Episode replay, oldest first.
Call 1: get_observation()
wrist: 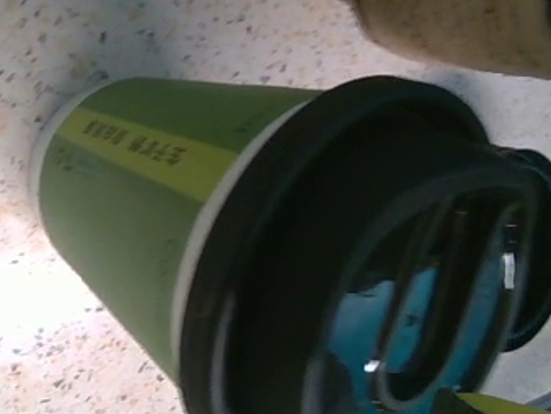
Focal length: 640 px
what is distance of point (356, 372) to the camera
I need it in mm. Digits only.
114

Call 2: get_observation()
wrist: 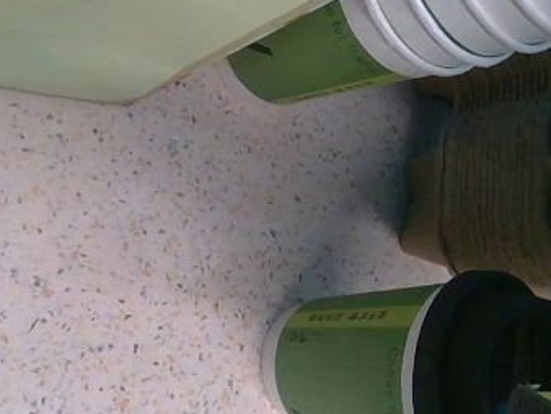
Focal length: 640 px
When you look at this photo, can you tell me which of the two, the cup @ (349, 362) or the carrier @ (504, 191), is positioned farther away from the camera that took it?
carrier

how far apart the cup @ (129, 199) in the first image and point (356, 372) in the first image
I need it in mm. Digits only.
58

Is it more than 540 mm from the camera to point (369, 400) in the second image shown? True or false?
False.

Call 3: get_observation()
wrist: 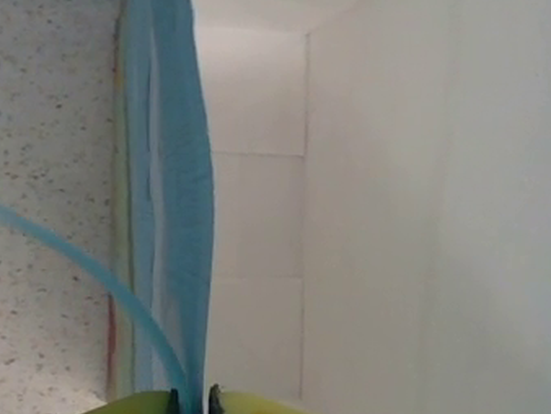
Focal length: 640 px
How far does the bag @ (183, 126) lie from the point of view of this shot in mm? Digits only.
103

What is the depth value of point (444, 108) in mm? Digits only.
232

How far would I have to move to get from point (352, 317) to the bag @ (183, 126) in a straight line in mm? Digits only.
220

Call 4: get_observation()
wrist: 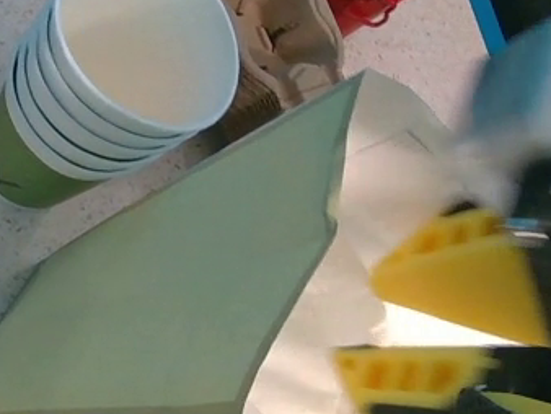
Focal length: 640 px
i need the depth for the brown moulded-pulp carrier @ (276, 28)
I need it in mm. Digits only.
473

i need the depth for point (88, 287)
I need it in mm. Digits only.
249

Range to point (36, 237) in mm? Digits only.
380

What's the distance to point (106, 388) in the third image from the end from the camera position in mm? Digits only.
265

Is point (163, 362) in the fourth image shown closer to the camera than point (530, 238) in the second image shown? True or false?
True.

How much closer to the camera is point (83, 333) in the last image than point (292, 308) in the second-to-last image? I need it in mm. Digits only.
152

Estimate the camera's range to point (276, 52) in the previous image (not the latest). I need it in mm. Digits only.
362

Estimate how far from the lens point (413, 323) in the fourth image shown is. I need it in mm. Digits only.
258

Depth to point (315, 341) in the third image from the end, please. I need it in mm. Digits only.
293

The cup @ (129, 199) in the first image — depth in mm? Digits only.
134

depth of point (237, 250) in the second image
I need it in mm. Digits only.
319

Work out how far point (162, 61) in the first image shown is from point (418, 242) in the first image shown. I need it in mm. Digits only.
126

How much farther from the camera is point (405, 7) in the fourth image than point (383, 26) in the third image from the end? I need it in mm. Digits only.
489

